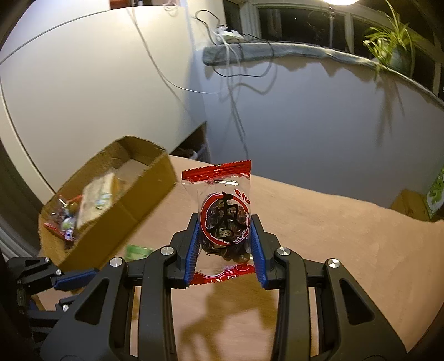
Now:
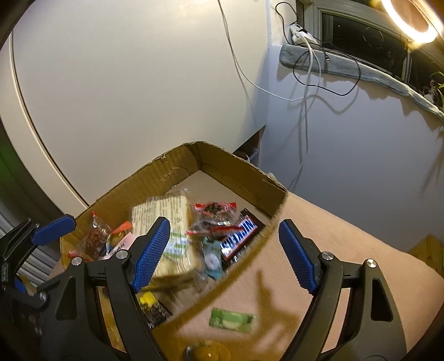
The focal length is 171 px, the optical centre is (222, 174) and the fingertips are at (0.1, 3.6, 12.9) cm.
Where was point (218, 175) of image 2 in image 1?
[146, 161]
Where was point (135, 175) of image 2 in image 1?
[85, 166]
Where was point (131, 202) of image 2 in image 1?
[84, 186]
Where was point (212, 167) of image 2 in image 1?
[140, 154]
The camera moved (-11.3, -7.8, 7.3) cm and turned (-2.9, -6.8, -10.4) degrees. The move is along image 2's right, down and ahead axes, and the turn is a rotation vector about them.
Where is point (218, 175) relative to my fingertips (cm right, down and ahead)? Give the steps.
Same point in image 1: (146, 161)
Lens distortion: too large to triangulate
Estimated depth ≈ 26.4 cm
Right of the camera = (x − centre x) × depth ÷ focal length = (218 − 222) × 26.4 ÷ 171 = -0.6 cm
Down from the camera = (y − centre y) × depth ÷ focal length = (175 − 174) × 26.4 ÷ 171 = 0.2 cm
Offset = (right, down, depth) − fingertips = (-0.6, 0.2, 26.4) − (0.1, 3.6, 12.9) = (-0.7, -3.4, 13.5) cm
Between the fingers? no
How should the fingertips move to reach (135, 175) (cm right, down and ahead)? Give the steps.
Same point in image 1: (85, 166)
Lens distortion: too large to triangulate
Estimated depth ≈ 21.3 cm
Right of the camera ≈ -12.0 cm
Down from the camera ≈ 0.1 cm
Offset = (right, down, depth) − fingertips = (-12.0, 0.1, 21.3) − (0.1, 3.6, 12.9) = (-12.1, -3.5, 8.4) cm
Between the fingers? no
